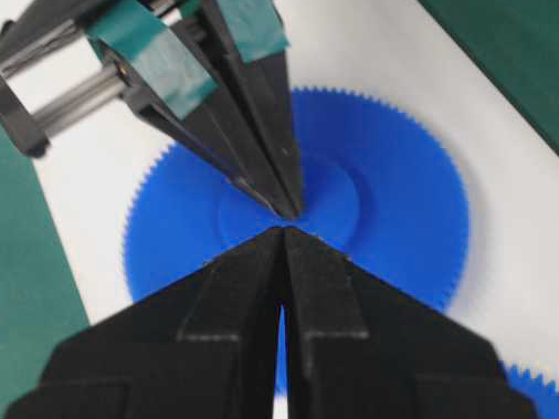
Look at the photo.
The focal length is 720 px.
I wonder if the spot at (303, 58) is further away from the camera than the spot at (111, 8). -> yes
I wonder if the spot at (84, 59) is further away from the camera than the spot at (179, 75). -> yes
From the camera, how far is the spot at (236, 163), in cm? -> 24.1 cm
